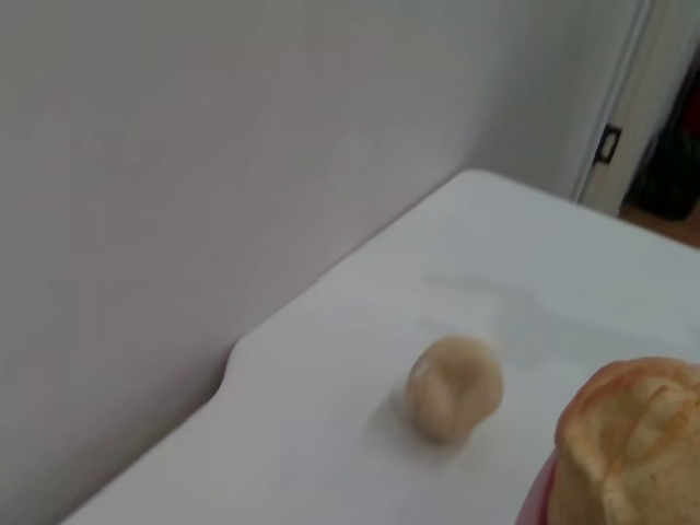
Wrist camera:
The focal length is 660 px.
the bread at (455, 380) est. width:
6.3 cm.
